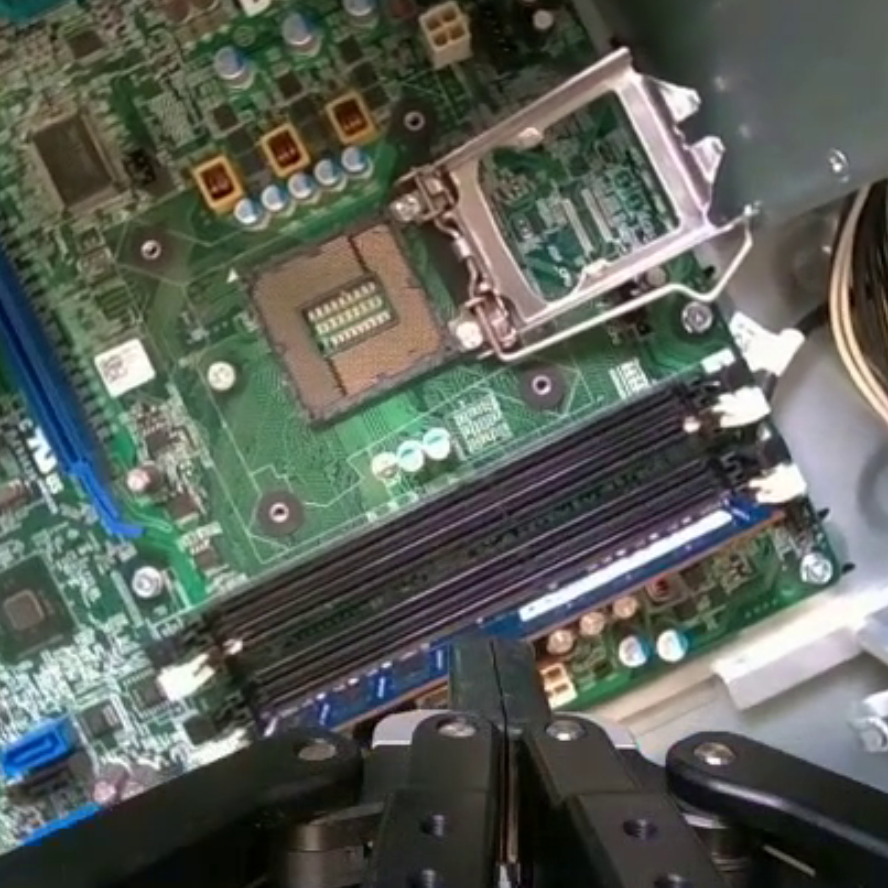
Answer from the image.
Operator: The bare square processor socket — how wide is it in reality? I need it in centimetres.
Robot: 4.0
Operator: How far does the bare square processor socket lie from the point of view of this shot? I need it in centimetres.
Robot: 22.2
